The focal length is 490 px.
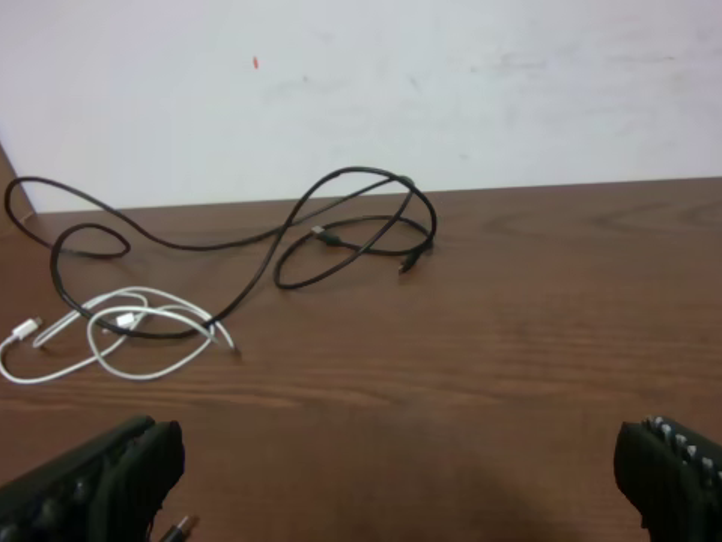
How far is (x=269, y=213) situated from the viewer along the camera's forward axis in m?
0.609

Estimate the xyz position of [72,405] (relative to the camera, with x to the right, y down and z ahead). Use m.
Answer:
(-0.201, 0.095, 0.358)

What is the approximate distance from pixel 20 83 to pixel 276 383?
21.20 inches

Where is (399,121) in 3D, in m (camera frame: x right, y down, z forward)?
(0.046, -0.175, 0.571)

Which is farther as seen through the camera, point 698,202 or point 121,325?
point 698,202

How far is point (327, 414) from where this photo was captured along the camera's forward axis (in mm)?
318

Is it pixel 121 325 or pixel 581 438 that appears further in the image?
pixel 121 325

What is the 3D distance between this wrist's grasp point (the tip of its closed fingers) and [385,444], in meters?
0.209

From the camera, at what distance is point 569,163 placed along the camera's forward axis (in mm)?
564

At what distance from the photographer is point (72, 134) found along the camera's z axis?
646 mm

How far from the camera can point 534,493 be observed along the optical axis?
0.251 metres

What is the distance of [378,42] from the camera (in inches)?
20.94

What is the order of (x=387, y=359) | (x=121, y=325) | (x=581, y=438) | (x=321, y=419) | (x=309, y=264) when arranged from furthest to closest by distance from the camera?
1. (x=309, y=264)
2. (x=121, y=325)
3. (x=387, y=359)
4. (x=321, y=419)
5. (x=581, y=438)

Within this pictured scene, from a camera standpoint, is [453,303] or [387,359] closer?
[387,359]

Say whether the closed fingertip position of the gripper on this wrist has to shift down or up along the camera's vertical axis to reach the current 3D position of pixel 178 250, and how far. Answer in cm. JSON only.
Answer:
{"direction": "up", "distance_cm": 5.6}

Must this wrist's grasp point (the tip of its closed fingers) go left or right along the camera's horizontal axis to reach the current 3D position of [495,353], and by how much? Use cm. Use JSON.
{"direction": "right", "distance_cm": 9.0}

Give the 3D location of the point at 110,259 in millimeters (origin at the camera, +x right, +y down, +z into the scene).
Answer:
(-269, -12, 550)

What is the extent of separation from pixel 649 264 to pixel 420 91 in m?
0.305

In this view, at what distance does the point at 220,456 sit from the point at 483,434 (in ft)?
0.523

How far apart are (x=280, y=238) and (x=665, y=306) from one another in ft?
1.179

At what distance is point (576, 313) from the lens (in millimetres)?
370

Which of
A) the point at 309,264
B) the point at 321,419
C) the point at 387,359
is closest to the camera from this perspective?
the point at 321,419

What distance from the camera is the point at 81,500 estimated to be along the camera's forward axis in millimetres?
69

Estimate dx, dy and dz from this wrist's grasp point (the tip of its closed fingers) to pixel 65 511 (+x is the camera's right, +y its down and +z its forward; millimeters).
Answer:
(-45, -3, -29)

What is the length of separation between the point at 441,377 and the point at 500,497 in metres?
0.095

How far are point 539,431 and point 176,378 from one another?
255 millimetres

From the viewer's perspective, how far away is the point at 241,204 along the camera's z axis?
64.4 centimetres
